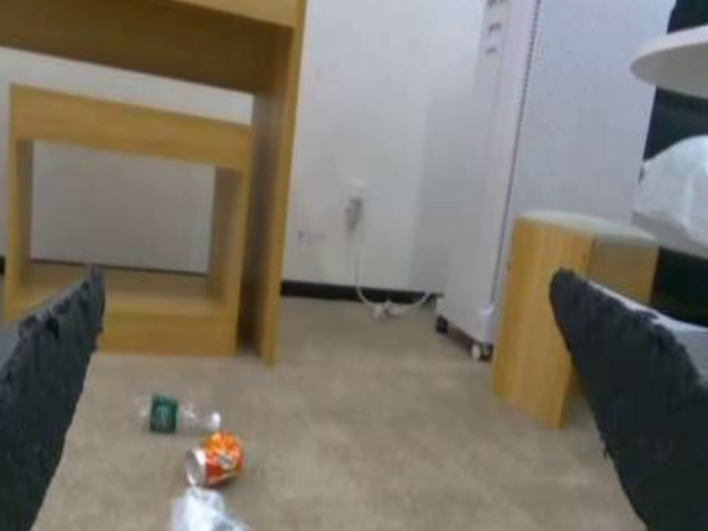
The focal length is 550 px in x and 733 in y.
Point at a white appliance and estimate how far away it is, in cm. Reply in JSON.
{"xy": [558, 114], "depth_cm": 175.7}
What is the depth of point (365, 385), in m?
1.498
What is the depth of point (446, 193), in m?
2.354
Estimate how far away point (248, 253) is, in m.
1.658
